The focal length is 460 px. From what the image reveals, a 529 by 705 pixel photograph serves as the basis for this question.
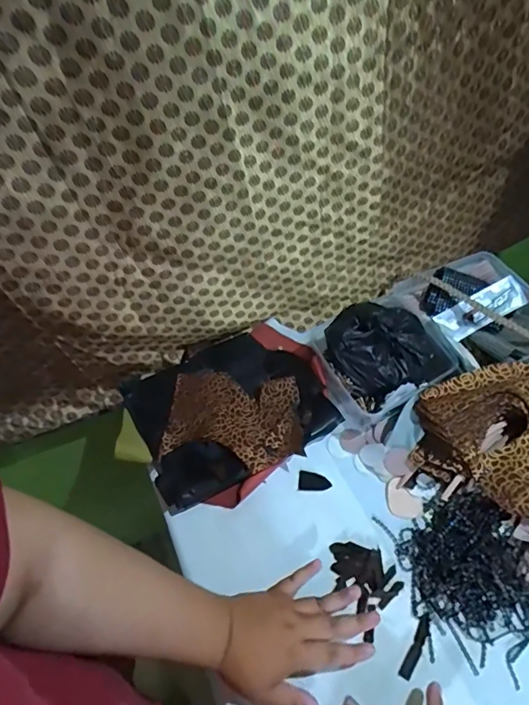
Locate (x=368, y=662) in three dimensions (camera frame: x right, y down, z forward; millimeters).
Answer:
(110, 329, 494)

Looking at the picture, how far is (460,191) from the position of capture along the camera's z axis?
700 mm

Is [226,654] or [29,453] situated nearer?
[226,654]

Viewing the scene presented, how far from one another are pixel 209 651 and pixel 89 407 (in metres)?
0.437

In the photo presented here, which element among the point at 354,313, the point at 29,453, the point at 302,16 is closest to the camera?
the point at 302,16

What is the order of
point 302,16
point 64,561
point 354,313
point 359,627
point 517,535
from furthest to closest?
1. point 354,313
2. point 517,535
3. point 359,627
4. point 302,16
5. point 64,561

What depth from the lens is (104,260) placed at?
1.778 ft

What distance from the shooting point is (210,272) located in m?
0.629

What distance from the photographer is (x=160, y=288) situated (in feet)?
2.001

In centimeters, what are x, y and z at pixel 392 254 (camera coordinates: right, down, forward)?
(20.7, -15.9, 74.8)

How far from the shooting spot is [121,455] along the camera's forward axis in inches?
25.07

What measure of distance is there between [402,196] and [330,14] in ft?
0.909

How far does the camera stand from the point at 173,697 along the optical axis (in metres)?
1.104

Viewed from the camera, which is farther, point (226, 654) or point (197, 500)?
point (197, 500)

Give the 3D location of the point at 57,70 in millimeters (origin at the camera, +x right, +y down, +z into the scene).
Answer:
(-173, -235, 385)

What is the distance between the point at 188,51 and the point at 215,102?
5.1cm

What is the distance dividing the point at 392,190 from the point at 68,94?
0.418 m

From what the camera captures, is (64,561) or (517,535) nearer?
(64,561)

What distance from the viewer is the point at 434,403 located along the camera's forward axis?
1.941 ft

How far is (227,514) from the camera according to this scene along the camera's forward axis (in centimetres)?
58.8

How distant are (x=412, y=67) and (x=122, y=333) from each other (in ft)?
1.560

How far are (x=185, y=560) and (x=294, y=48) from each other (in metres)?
0.585

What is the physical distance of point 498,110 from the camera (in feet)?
2.002
